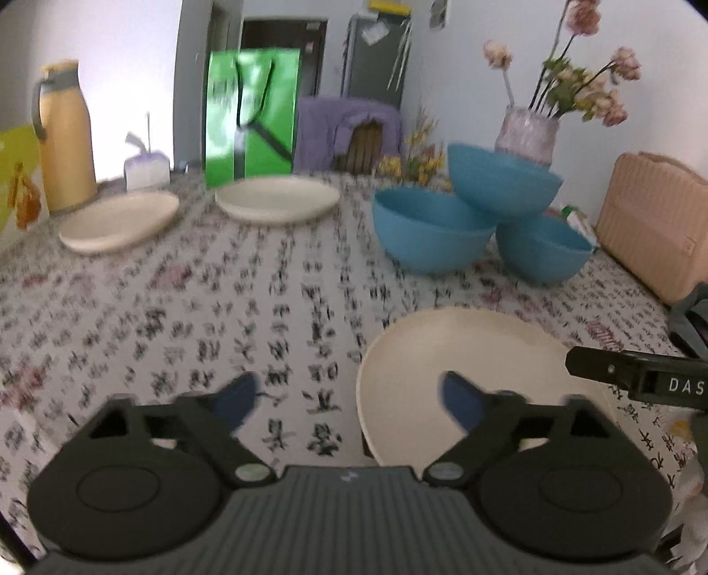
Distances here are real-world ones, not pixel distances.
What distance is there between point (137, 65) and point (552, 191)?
330.5 centimetres

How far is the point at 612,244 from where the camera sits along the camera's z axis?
57.4 centimetres

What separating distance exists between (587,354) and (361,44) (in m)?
3.430

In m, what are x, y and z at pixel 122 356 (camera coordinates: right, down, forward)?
(-0.195, 0.053, 0.231)

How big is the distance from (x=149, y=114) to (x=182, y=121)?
36.9 centimetres

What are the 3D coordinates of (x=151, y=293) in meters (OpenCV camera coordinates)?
(-0.211, -0.001, 0.307)

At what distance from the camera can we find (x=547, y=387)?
250 millimetres

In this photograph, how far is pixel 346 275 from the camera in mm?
380

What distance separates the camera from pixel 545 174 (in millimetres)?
382

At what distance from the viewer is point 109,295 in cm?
29.4

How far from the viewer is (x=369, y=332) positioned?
0.299 metres

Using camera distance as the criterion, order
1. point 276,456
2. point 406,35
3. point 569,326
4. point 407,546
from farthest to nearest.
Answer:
point 406,35 → point 569,326 → point 276,456 → point 407,546

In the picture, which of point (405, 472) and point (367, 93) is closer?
point (405, 472)

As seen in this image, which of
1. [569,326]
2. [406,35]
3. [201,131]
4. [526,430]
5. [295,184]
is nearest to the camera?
[526,430]

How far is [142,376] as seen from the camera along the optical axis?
21.9 cm

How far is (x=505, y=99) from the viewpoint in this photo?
49.09 inches

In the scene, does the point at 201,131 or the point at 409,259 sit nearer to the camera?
the point at 409,259

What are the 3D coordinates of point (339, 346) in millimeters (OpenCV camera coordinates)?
(-10, 44, 281)

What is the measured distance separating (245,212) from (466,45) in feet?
6.487

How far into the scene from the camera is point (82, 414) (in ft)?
0.572

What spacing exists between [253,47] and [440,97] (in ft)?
12.074

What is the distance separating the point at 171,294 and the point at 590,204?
113.4 centimetres

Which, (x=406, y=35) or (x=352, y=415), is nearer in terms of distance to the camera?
(x=352, y=415)
